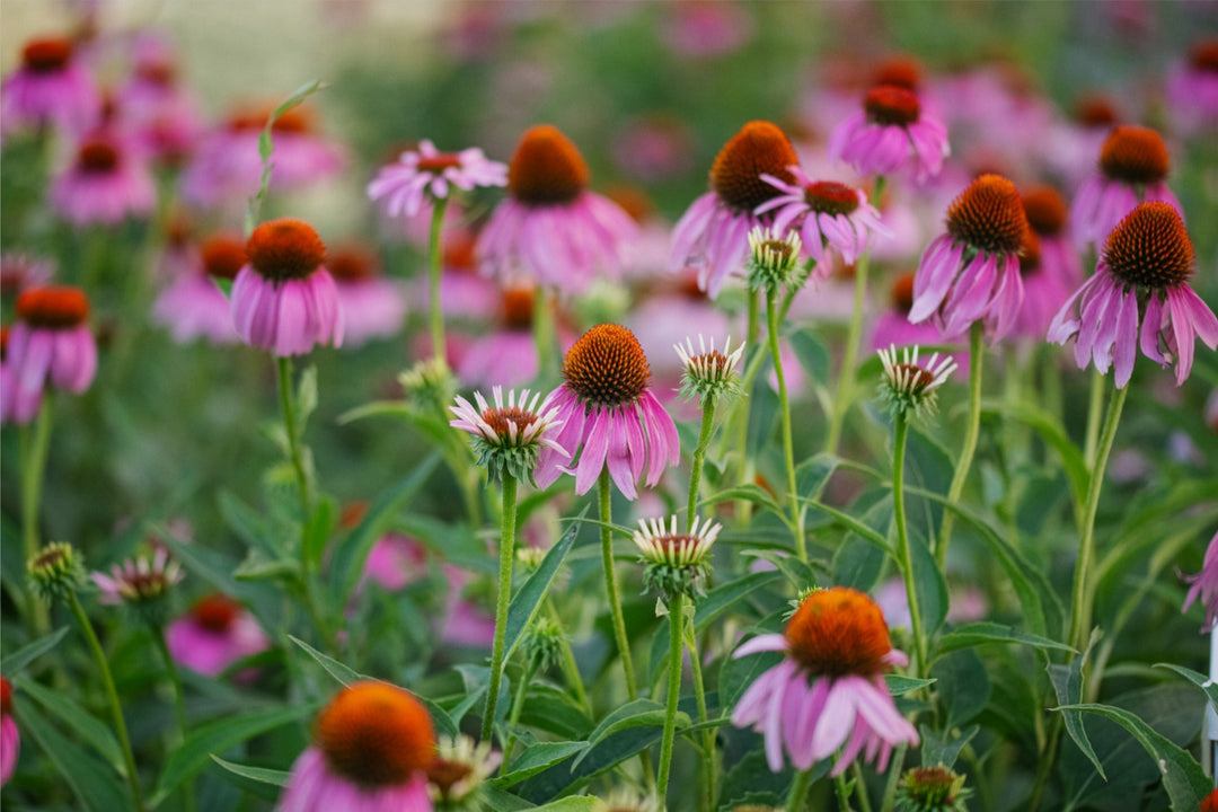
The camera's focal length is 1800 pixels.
Tell me how much more distant the green stem @ [503, 599] is than the brown-orange disc floret @ [376, 734].
Estimated 95 millimetres.
How much distance separates the camera from the green leaf @ [374, 529]?
The depth is 757 millimetres.
Check if pixel [900, 387] is closer to camera than the flower head @ [827, 685]. Yes or no?
no
How far from the camera would you say pixel [983, 265] is?
646 millimetres or so.
